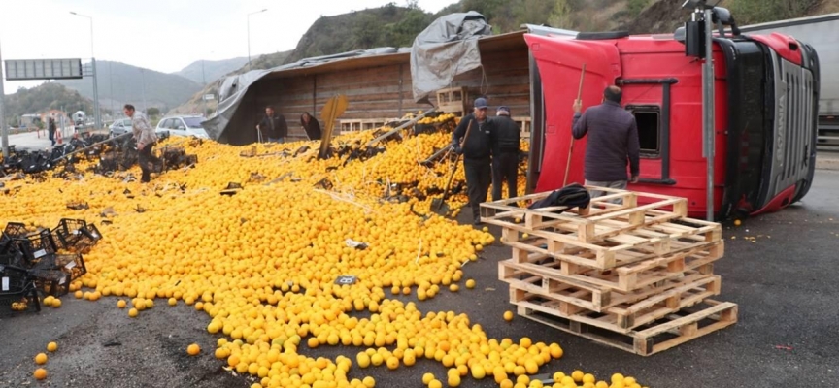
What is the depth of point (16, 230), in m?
8.15
